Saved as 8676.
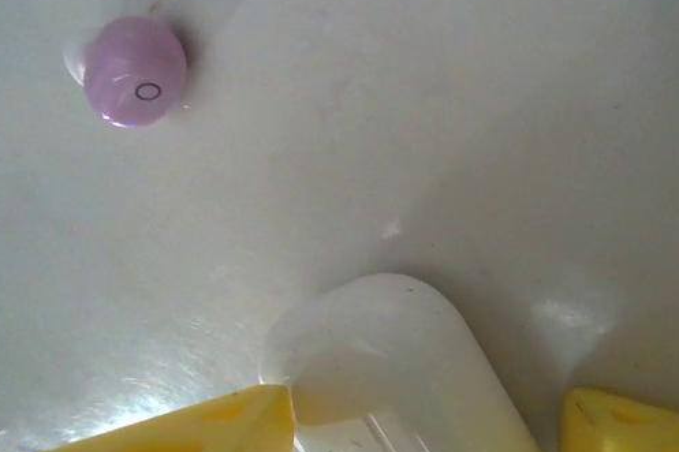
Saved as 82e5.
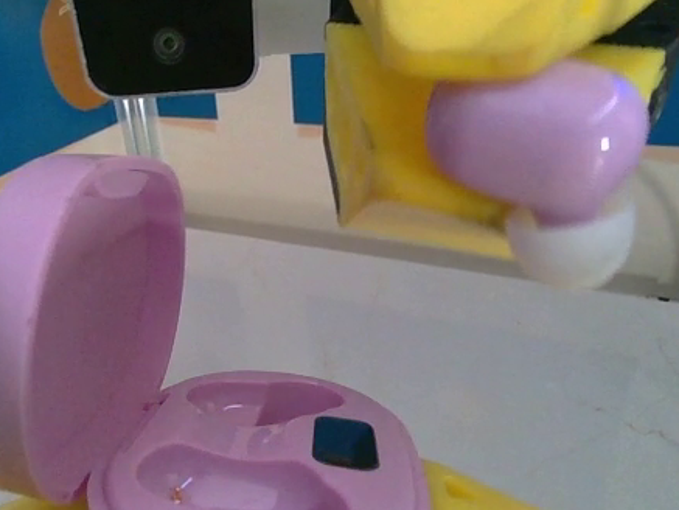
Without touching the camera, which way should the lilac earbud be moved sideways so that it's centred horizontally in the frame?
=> left
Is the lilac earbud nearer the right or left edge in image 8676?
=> left
